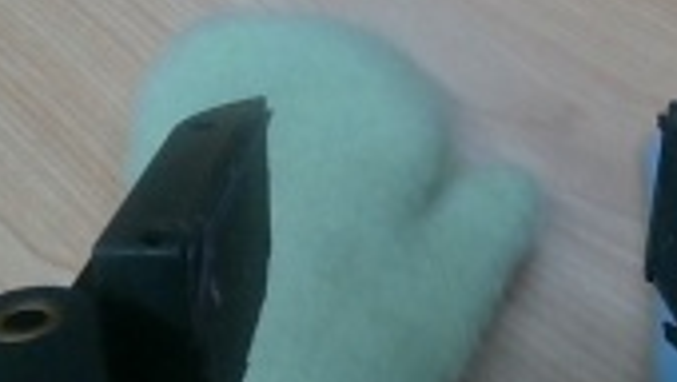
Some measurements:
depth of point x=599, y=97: 7.7 in
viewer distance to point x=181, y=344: 2.9 in
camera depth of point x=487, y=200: 6.7 in
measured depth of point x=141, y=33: 8.6 in
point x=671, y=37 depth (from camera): 7.9 in
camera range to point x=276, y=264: 6.6 in
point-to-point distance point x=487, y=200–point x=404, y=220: 0.7 in
